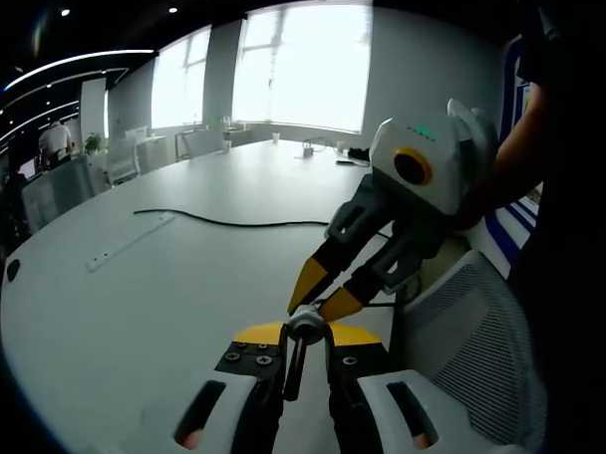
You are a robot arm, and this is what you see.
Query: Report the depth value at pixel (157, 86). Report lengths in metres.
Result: 3.059 m.
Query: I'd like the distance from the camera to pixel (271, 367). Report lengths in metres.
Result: 0.067 m.
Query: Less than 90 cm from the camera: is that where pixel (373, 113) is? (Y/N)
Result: N.
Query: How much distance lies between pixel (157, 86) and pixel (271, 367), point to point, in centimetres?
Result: 544.8 cm.
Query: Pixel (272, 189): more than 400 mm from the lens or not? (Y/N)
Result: Y.
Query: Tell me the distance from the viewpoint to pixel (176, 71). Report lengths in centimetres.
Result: 275.9 cm.
